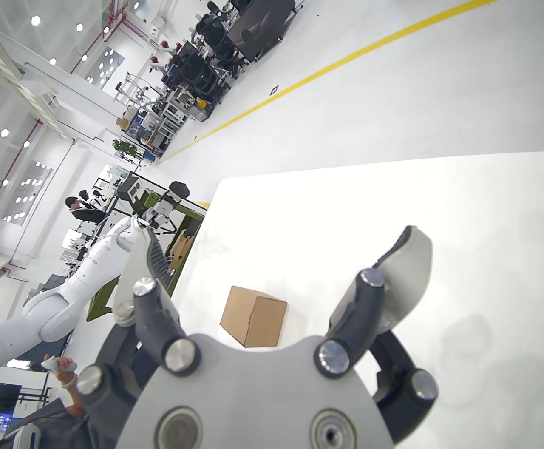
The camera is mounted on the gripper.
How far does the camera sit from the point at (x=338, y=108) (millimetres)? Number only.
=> 1485
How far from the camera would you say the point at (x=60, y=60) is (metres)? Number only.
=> 4.278
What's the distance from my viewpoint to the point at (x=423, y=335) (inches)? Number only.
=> 9.0
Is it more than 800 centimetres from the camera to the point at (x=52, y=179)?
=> No.
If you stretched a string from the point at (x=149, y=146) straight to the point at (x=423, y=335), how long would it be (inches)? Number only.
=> 238.7
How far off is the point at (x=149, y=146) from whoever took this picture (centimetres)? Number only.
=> 507.5
